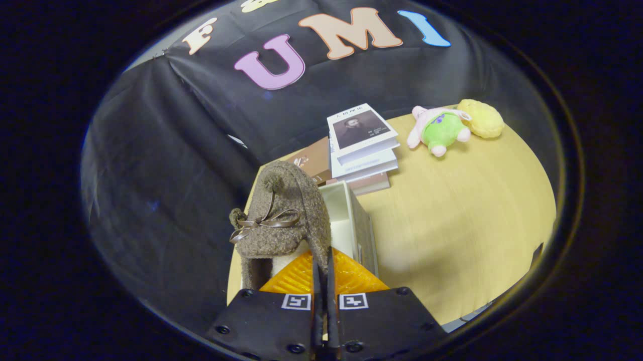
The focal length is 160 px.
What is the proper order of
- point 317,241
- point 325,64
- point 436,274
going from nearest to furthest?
point 317,241, point 436,274, point 325,64

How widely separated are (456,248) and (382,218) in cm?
20.6

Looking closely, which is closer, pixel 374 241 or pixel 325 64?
pixel 374 241

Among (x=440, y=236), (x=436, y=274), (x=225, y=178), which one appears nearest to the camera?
(x=436, y=274)

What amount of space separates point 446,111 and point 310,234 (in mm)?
500

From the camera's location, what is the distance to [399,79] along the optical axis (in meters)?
0.541

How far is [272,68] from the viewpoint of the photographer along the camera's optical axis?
0.542m

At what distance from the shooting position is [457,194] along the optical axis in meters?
0.315

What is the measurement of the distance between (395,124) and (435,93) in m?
0.367

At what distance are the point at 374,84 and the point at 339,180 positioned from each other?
1.895 feet

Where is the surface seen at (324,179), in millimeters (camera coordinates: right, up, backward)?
(-2, 23, -466)

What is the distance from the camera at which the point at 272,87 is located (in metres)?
0.635

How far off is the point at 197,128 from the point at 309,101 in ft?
1.993

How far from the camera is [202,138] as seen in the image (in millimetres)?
641

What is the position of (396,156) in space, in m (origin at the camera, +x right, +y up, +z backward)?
(0.219, 0.109, -0.467)

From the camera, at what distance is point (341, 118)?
0.546m

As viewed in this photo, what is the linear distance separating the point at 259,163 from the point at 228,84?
616 mm

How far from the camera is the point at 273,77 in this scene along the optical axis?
590 millimetres

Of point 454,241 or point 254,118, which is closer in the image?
point 454,241

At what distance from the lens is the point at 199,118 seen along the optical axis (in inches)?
24.14

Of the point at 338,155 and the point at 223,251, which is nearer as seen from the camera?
the point at 338,155

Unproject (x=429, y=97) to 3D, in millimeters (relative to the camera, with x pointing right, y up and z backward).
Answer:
(517, 512, -579)

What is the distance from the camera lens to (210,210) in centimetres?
60.7
